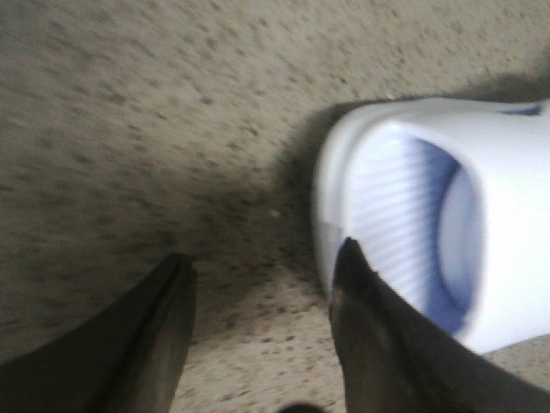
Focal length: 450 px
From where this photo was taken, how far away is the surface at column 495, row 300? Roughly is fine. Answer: 6 inches
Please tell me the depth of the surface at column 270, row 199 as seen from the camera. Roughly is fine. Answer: 6 inches
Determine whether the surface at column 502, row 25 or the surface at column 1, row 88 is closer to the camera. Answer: The surface at column 1, row 88
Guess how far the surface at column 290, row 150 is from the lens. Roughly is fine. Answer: 6 inches
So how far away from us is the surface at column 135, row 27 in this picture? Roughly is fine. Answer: 5 inches
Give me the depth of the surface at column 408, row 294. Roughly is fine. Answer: 6 inches
